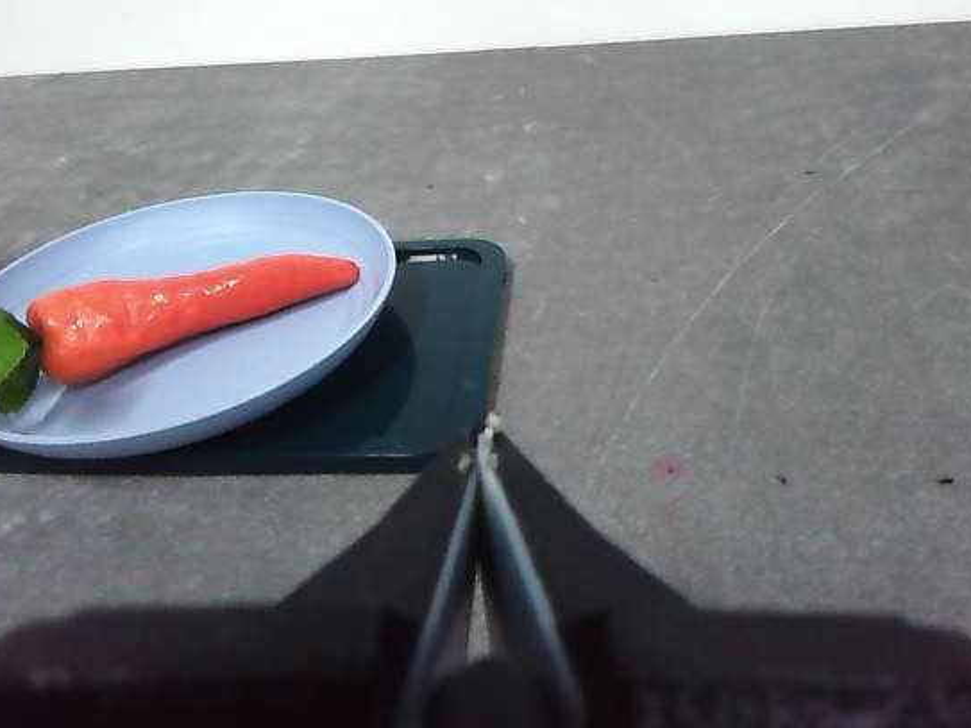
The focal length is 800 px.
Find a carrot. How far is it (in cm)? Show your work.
Position in the image: (97, 326)
Edges: (41, 346), (312, 255)
Size in pixels = √((312 - 41)² + (346 - 255)²) = 286 px
Physical size ≈ 11.7 cm
Distance = focal length · physical size / size in pixels = 800 · 11.7 / 286 = 32.7 cm
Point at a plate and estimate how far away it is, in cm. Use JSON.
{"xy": [211, 383], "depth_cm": 33.6}
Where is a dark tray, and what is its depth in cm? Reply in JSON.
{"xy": [406, 392], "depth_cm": 32.5}
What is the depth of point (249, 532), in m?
0.28
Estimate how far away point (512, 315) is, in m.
0.37
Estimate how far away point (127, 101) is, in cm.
69.8
